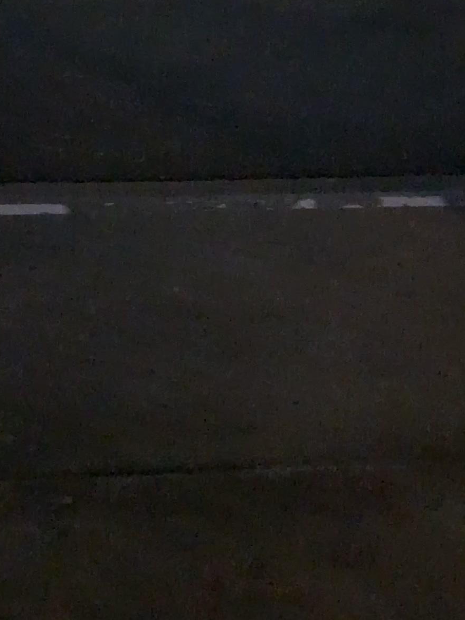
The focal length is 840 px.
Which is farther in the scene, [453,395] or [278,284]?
[278,284]

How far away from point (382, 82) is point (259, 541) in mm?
2250

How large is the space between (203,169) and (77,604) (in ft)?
5.41

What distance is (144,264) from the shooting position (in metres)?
2.16

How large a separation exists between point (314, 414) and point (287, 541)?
30 cm

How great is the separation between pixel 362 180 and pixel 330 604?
1388 millimetres

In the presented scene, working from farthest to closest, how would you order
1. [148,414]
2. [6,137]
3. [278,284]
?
[6,137], [278,284], [148,414]

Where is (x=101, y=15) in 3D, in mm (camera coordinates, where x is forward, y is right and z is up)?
(3784, -608, 1356)

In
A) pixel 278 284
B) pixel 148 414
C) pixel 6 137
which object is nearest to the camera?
pixel 148 414

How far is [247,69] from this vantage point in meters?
3.36

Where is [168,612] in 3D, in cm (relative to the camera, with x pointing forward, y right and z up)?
(146, -10, -50)

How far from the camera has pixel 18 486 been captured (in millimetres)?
1654

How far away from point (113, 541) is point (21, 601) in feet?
0.57

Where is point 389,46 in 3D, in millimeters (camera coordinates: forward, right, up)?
(3554, 689, 1152)

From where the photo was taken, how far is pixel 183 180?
104 inches

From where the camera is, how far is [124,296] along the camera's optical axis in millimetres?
2069

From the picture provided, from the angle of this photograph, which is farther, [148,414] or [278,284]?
[278,284]

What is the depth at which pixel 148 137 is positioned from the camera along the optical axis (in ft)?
9.66

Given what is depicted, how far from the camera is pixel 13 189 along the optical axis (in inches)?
97.6

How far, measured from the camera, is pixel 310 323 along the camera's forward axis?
1984mm

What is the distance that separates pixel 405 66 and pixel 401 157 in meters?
0.78

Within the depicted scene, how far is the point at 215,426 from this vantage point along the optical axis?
5.77 feet
